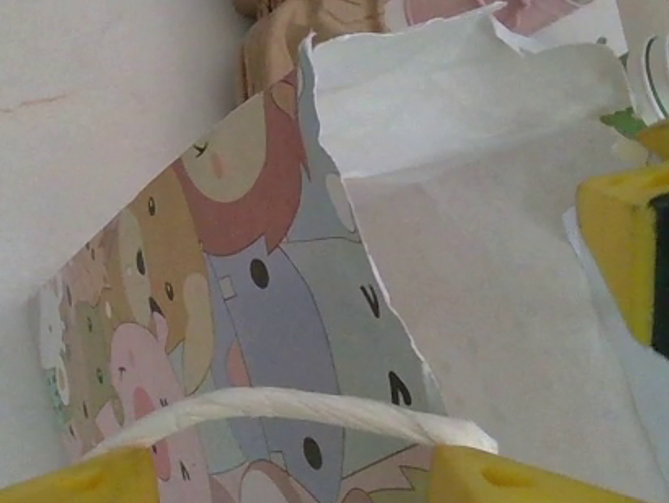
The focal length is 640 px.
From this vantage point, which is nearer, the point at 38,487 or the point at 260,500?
the point at 38,487

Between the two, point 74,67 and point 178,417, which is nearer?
point 178,417

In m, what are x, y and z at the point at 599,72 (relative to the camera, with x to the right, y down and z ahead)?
(0.067, -0.046, 0.168)

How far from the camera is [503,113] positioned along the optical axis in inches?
7.10

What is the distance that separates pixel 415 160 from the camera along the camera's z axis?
7.89 inches

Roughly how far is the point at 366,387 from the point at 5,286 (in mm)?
252

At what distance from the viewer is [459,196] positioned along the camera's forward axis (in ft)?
0.712

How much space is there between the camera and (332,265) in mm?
119

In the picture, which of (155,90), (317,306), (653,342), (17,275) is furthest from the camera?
(155,90)

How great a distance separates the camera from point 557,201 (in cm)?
20.1

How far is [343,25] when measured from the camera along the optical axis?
378 millimetres

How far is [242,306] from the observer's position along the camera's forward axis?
0.145 metres

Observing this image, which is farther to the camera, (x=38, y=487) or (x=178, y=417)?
(x=178, y=417)

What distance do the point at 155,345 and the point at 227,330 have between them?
42mm

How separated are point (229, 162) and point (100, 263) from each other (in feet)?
0.303

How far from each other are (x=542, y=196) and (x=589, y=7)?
1.975 feet

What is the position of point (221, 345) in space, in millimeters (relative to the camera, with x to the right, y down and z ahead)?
(-28, 23, 155)

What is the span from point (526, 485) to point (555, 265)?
0.144 m

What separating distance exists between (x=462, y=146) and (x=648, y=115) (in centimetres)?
38.9

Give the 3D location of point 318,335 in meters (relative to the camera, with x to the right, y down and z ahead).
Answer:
(-0.003, 0.016, 0.125)

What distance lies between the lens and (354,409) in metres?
0.103

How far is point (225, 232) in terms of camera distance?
5.74 inches

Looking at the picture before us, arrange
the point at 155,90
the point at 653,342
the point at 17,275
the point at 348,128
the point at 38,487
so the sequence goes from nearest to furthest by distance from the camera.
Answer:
the point at 38,487 < the point at 653,342 < the point at 348,128 < the point at 17,275 < the point at 155,90
